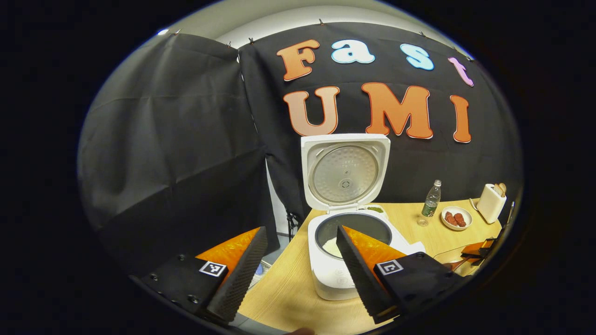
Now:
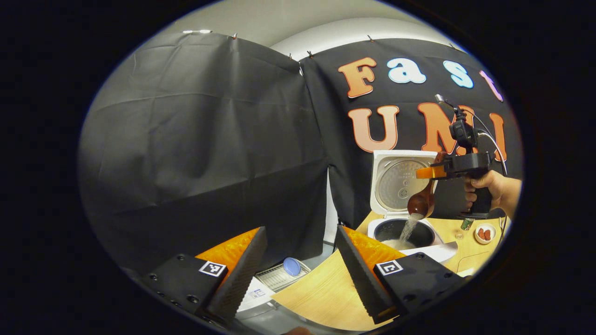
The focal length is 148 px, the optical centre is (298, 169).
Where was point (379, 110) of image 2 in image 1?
[317, 91]
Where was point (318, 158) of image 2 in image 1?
[252, 149]
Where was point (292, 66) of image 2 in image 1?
[228, 54]
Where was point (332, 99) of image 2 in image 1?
[268, 84]
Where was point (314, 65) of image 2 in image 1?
[253, 51]
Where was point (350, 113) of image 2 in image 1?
[285, 97]
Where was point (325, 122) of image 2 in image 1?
[259, 109]
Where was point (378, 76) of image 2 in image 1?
[320, 57]
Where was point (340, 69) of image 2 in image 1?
[278, 52]
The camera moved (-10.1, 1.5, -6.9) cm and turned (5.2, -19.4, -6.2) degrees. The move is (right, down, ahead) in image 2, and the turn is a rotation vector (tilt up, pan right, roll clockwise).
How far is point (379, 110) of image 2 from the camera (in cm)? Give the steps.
In image 1: (317, 91)
Lens distortion: too large to triangulate
Depth by eye ≈ 73.5 cm
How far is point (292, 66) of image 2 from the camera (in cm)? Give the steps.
In image 1: (228, 54)
Lens distortion: too large to triangulate
Depth by eye ≈ 95.4 cm
